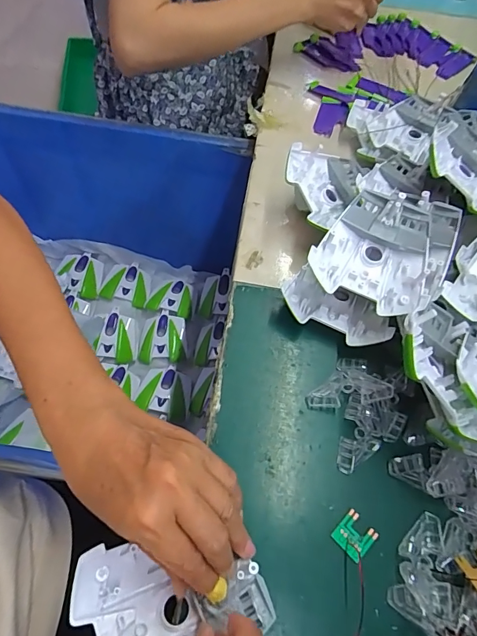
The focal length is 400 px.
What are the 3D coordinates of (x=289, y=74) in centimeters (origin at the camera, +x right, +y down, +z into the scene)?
(7.5, -36.0, 59.1)

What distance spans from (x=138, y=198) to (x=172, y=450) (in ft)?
1.809

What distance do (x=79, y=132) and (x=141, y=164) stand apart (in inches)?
3.83

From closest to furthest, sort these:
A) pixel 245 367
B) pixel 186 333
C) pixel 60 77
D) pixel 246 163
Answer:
pixel 245 367, pixel 246 163, pixel 186 333, pixel 60 77

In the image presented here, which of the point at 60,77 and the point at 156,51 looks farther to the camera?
the point at 60,77

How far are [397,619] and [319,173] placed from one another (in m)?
0.388

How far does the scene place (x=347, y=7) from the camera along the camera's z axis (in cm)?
50.8

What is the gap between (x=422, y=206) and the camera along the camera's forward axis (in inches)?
14.54

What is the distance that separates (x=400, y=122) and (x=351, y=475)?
420mm

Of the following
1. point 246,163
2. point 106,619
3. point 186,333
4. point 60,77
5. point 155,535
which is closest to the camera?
point 155,535

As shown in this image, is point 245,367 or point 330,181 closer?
point 245,367

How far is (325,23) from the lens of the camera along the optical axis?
53.3cm

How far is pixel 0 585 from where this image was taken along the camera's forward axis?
1.061 ft

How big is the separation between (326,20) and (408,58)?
18.3 centimetres

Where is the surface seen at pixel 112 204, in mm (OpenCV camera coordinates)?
(-224, -202, 719)

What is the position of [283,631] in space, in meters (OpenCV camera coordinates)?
(0.029, 0.205, 0.266)

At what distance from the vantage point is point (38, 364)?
0.259m

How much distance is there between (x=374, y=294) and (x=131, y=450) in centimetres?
23.0

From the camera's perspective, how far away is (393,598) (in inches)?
10.84

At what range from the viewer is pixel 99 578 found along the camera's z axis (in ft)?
0.824

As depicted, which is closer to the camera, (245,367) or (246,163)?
(245,367)

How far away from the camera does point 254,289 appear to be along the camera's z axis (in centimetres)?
39.5

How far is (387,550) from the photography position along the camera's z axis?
28.9 centimetres
